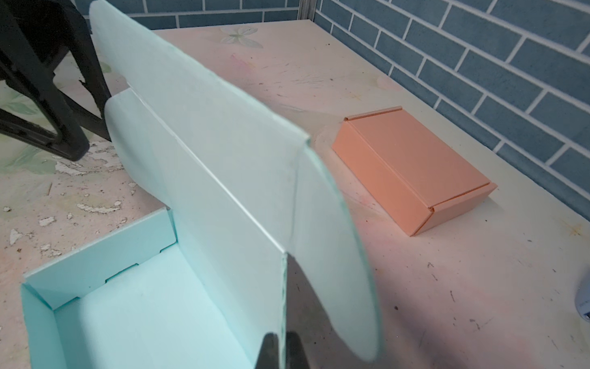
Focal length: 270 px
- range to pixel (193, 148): 107 mm
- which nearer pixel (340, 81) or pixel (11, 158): Pixel (11, 158)
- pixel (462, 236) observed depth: 316 mm
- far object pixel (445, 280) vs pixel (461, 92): Pixel (461, 92)
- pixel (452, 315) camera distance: 253 mm
